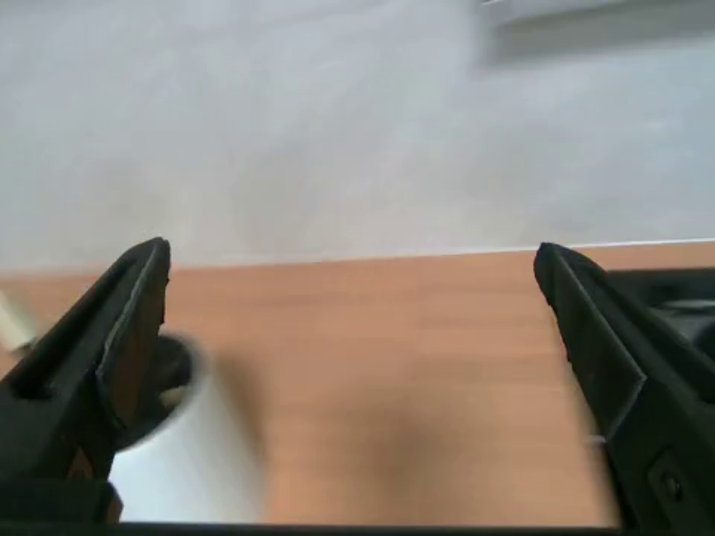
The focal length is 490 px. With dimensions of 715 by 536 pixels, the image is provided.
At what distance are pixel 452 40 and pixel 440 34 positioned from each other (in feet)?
0.061

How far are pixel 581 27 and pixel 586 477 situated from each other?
1.829 feet

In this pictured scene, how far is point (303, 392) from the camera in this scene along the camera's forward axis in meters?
0.669

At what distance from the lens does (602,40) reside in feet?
2.197

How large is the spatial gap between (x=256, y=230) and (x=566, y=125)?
535mm

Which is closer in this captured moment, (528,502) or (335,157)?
(528,502)

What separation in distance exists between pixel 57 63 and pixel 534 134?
2.511 ft

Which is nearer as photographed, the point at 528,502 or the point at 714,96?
the point at 528,502

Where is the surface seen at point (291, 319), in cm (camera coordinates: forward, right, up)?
(80.7, -11.2, -8.5)

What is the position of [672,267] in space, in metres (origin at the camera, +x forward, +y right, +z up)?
(0.763, 0.471, 0.001)

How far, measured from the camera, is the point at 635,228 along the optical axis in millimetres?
822

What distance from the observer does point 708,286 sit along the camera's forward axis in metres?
0.708

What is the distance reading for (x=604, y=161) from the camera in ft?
2.500

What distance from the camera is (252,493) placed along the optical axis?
516mm

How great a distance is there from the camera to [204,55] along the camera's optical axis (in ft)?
2.374

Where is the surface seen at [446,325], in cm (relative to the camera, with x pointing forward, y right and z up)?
(74.3, 13.1, -8.6)

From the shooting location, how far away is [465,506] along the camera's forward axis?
1.617ft

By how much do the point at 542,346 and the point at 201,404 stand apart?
0.450 m

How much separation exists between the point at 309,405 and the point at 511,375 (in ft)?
0.865

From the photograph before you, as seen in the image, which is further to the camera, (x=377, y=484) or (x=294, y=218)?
(x=294, y=218)

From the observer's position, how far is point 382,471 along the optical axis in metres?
0.542
